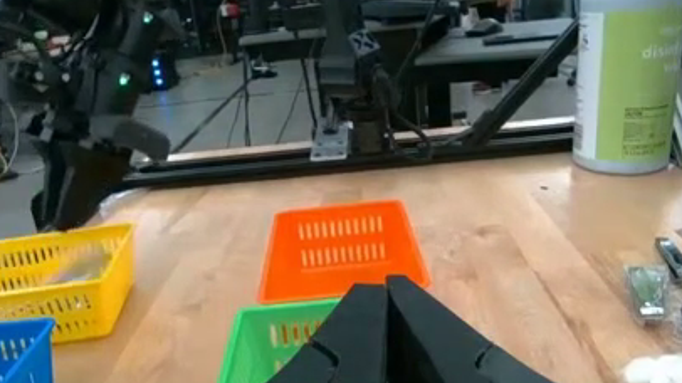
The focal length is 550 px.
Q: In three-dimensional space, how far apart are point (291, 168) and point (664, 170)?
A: 45.8 cm
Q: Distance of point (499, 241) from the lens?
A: 51.2 cm
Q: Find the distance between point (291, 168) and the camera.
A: 75.1 cm
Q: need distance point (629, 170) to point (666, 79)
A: 10.6 cm
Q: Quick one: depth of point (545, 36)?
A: 120.5 cm
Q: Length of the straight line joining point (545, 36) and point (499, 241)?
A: 84.9 cm
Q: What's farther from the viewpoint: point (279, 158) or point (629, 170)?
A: point (279, 158)
